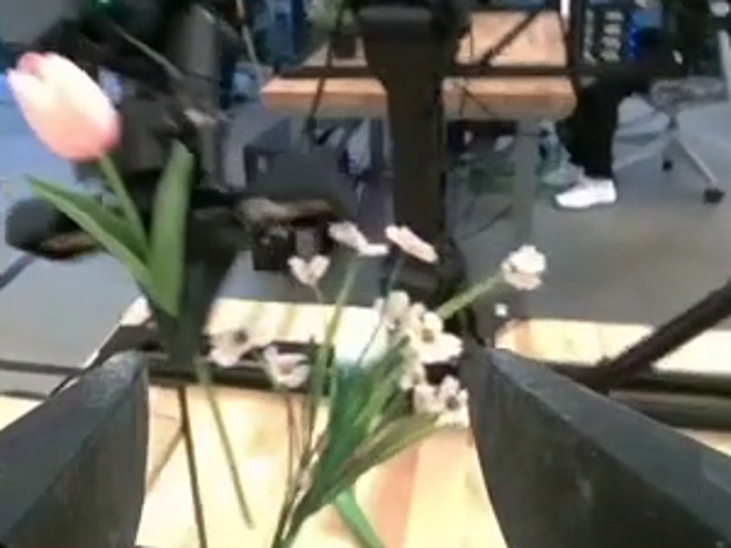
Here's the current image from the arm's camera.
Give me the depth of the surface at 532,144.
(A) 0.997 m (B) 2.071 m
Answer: (B) 2.071 m
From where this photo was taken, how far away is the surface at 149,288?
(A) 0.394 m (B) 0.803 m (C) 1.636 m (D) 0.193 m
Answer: (A) 0.394 m
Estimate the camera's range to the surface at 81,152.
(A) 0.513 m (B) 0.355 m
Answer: (B) 0.355 m
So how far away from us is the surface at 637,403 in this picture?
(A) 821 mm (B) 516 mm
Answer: (A) 821 mm
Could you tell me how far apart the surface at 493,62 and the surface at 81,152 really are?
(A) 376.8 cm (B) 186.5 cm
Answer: (B) 186.5 cm
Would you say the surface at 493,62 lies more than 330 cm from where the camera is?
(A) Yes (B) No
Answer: (B) No
